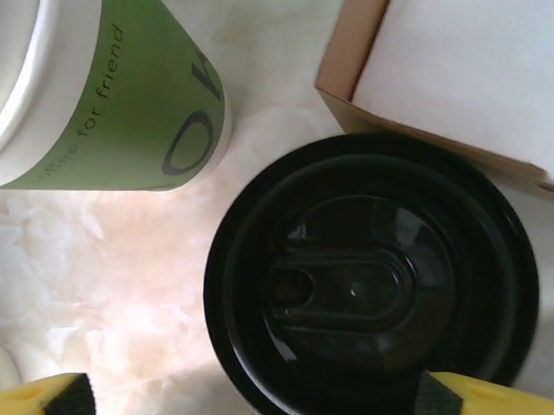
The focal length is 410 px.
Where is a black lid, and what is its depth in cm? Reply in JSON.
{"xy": [371, 264], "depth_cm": 12.9}
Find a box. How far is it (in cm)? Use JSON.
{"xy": [366, 0], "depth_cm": 12.3}
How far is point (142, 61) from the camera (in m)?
0.11
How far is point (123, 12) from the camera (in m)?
0.10
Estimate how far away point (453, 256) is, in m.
0.12
